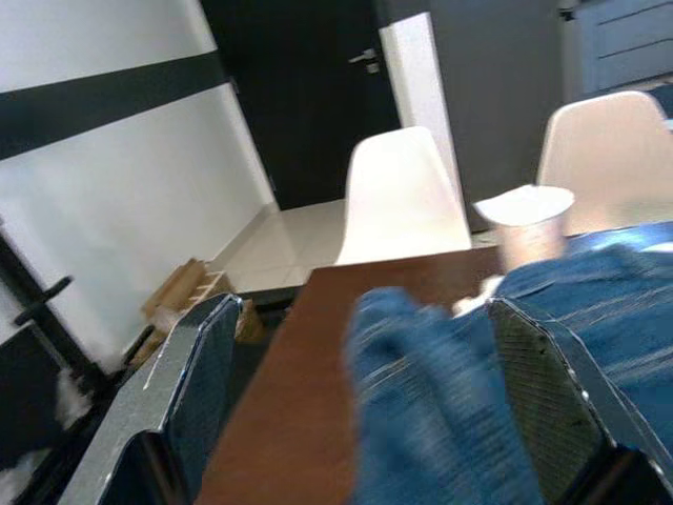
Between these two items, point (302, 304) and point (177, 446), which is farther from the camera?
point (302, 304)

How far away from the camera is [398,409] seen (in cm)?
22.4

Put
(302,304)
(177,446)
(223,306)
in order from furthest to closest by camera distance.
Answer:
(302,304)
(223,306)
(177,446)

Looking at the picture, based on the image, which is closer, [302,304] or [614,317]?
[614,317]

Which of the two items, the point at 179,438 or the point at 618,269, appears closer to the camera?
the point at 179,438

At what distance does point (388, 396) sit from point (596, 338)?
11.0cm

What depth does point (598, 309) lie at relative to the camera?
0.746 feet

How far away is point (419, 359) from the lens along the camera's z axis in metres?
0.236

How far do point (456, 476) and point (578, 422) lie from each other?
124 millimetres

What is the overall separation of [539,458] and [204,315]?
7.4 centimetres

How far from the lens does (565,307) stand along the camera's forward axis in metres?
0.237

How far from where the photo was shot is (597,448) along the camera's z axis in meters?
0.067

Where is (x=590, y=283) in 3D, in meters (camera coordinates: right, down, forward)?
(0.145, 0.017, 0.247)

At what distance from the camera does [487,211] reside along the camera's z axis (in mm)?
499

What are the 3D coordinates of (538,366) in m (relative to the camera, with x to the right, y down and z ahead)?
(0.040, 0.023, 0.086)

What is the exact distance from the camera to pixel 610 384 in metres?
0.075

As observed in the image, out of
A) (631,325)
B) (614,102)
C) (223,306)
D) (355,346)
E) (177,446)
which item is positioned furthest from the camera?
(614,102)

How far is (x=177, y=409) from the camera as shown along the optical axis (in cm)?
7.1

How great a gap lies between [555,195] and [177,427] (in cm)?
49.6

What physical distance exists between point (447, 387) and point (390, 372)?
0.132ft

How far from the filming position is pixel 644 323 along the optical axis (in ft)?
0.694

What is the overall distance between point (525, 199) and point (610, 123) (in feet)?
2.154

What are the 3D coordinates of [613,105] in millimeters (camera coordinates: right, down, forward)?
(614, -335, 952)
